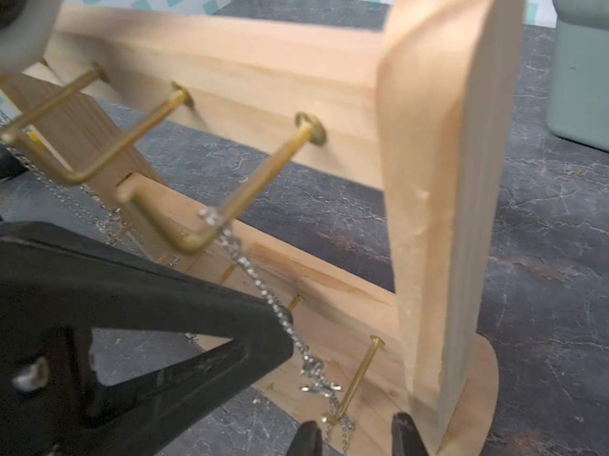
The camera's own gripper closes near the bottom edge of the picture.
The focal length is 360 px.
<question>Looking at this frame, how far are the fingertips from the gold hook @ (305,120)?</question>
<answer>78 mm, roughly.</answer>
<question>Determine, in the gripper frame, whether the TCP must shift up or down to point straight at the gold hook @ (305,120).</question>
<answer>Move up.</answer>
